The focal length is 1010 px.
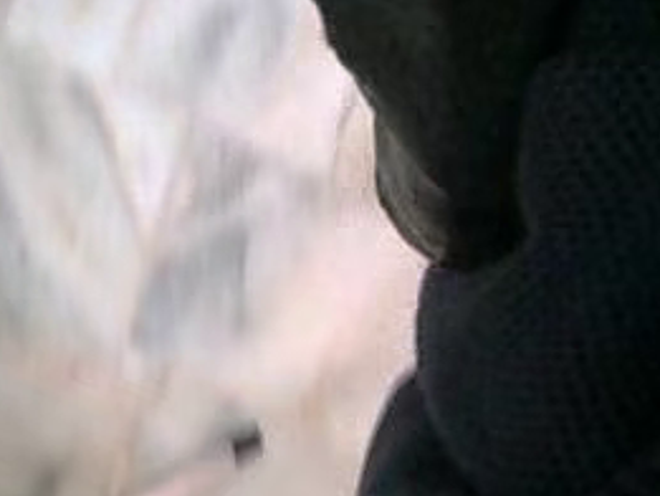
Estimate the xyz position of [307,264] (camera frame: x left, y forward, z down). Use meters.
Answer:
(0.019, 0.969, 0.016)

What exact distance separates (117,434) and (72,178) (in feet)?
0.895

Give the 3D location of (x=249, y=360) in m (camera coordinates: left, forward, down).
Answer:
(0.077, 1.020, 0.112)

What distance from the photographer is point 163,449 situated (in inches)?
43.06

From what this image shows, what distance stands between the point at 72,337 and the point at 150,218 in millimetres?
172

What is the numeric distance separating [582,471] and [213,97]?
0.929m

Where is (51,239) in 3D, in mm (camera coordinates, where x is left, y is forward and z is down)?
(274, 1077, -7)

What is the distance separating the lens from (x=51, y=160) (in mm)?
1052

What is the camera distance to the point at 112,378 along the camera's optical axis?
109.3 cm

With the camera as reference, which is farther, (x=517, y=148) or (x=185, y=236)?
(x=185, y=236)

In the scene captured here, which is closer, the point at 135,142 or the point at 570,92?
the point at 570,92

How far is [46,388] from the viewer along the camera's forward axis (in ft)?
3.720

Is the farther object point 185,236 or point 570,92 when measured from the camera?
point 185,236

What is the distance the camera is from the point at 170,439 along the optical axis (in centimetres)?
108.5

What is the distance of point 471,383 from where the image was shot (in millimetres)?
61

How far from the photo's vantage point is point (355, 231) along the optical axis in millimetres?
941

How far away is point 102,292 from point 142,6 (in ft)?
0.942

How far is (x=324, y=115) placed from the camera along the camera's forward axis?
36.45 inches

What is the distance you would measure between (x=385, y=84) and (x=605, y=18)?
0.046 ft

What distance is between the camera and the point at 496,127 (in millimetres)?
62

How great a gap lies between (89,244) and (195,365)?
0.522ft
